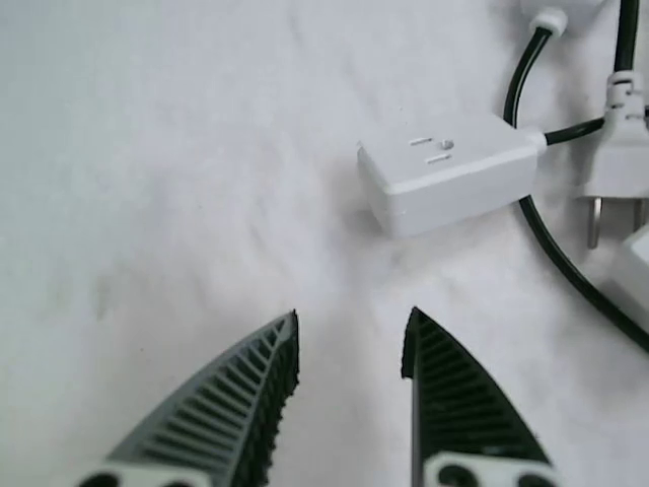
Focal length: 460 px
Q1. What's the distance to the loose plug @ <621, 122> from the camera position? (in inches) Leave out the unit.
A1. 5.1

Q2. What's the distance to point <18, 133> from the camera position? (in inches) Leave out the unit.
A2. 7.6

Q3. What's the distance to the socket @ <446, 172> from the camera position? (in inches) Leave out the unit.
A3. 4.7

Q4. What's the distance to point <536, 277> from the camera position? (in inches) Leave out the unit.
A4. 5.2

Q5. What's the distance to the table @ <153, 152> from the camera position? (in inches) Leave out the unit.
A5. 6.8

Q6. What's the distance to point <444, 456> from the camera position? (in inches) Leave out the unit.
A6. 3.0

